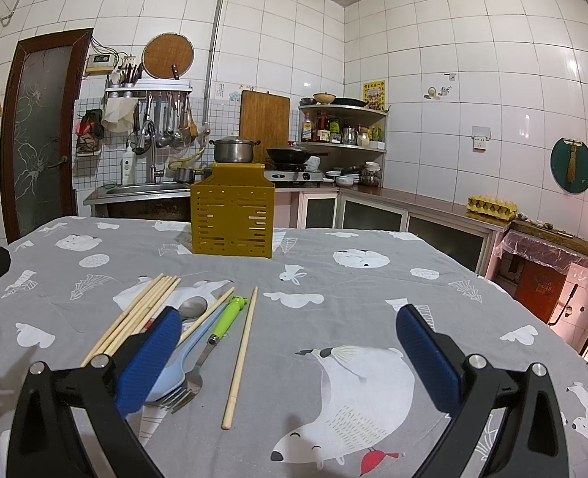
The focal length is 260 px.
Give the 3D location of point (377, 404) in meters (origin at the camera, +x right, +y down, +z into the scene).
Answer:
(0.070, 0.138, 0.177)

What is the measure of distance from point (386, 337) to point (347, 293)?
4.18 inches

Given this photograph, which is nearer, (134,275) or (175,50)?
(134,275)

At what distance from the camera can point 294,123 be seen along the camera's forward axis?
6.725 ft

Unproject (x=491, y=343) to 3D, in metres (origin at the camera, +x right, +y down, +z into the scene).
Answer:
(0.246, 0.132, 0.235)

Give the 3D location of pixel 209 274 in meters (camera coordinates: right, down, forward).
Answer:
(-0.132, 0.056, 0.389)

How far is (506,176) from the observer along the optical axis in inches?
48.54

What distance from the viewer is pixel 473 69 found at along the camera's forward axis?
3.973 ft

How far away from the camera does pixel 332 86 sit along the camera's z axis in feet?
7.125

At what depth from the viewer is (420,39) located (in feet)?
4.793

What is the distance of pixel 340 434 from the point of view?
15.0 cm

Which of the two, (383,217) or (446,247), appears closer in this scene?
(446,247)

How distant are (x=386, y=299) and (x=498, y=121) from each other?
1716 millimetres

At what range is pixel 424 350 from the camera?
0.082 meters

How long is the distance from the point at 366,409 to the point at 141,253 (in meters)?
0.440

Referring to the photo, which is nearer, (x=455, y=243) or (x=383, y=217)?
(x=455, y=243)

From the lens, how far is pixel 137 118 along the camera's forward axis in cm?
131.1

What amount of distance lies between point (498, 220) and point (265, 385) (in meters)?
1.436

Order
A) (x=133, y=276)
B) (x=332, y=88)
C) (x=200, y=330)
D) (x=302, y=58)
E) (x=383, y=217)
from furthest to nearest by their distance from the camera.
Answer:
(x=332, y=88) > (x=302, y=58) > (x=383, y=217) > (x=133, y=276) > (x=200, y=330)

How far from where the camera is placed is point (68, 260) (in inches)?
13.61

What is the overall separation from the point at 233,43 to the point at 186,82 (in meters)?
0.514

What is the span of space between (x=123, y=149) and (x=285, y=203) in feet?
3.740

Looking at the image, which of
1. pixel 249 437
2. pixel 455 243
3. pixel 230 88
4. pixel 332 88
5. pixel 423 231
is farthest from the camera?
pixel 332 88
